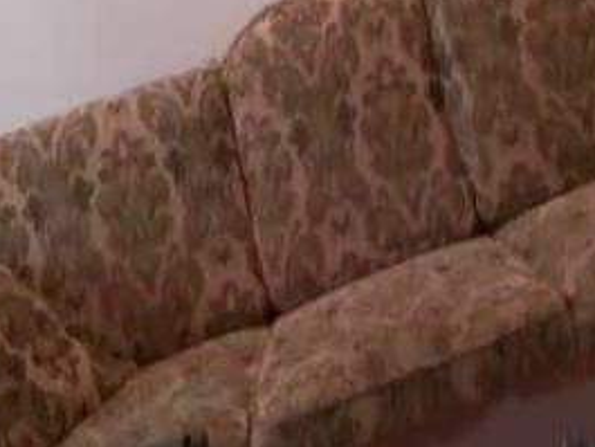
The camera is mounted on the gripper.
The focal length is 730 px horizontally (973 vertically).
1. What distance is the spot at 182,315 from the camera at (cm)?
~174.3 cm
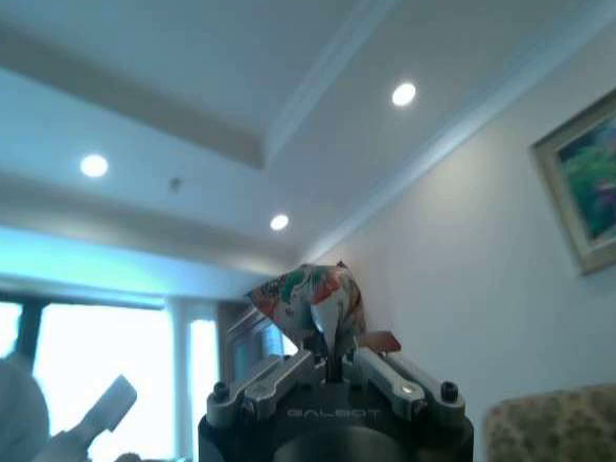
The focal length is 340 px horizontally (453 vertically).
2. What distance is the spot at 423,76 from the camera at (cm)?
~228.9 cm
